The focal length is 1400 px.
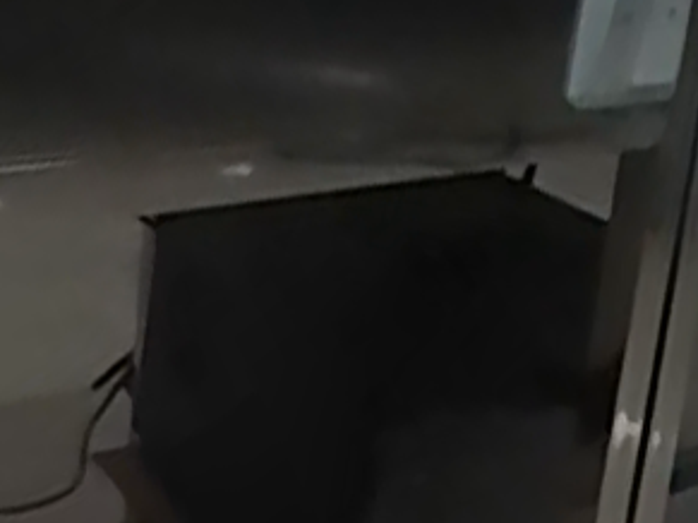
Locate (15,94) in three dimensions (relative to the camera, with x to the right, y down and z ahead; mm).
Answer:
(-262, -131, 1082)

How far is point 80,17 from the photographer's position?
102.2cm

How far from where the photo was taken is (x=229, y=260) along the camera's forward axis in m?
1.195

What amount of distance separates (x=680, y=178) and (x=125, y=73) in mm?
502

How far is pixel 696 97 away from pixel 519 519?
0.397 m

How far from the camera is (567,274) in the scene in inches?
38.81

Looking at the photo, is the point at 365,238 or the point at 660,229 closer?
the point at 660,229

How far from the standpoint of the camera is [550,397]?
1.053 metres

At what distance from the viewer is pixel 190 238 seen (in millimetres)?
1254

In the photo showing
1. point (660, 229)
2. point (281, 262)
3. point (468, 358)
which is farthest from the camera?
point (281, 262)

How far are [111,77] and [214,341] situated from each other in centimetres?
28.2

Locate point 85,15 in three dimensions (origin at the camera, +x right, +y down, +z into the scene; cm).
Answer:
(-19.4, -18.1, 101.8)

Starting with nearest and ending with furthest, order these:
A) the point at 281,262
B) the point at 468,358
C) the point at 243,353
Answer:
the point at 468,358 < the point at 281,262 < the point at 243,353

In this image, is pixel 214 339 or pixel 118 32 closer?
pixel 118 32

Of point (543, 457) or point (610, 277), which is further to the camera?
point (543, 457)

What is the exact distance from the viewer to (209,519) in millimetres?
1362

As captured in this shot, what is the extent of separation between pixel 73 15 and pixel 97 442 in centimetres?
61.1

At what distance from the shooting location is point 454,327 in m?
1.001

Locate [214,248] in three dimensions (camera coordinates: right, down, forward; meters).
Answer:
(-0.115, -0.011, 1.199)

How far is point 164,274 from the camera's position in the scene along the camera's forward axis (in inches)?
53.70

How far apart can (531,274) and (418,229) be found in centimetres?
8.5

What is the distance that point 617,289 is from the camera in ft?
2.999

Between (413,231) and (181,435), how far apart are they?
0.513 m
